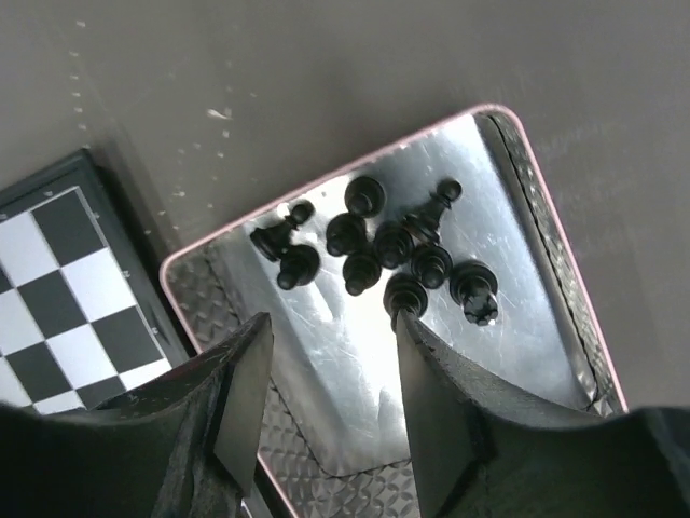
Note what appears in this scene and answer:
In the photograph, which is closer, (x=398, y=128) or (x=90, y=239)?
(x=398, y=128)

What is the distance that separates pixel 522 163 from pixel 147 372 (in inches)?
9.15

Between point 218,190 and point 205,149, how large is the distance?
2.3 centimetres

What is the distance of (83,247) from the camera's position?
23.4cm

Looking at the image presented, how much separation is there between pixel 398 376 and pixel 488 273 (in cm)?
7.9

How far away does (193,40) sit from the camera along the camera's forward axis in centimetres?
21.6

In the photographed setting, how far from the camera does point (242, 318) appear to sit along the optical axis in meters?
0.249

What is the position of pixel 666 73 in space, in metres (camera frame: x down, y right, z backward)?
(-0.084, 0.144, -0.187)

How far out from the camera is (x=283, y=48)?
21.0 centimetres

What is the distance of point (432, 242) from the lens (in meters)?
0.202

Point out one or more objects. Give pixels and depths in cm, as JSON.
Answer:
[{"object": "pink tray", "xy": [539, 232], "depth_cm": 20.9}]

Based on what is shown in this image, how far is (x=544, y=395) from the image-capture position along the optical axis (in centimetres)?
23.1

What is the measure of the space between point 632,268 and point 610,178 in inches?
1.86

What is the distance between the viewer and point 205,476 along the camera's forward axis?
2.91 inches

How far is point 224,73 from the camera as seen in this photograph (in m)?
0.218

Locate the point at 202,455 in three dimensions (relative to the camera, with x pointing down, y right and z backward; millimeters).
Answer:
(33, -24, -72)

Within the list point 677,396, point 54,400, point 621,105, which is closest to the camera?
point 621,105
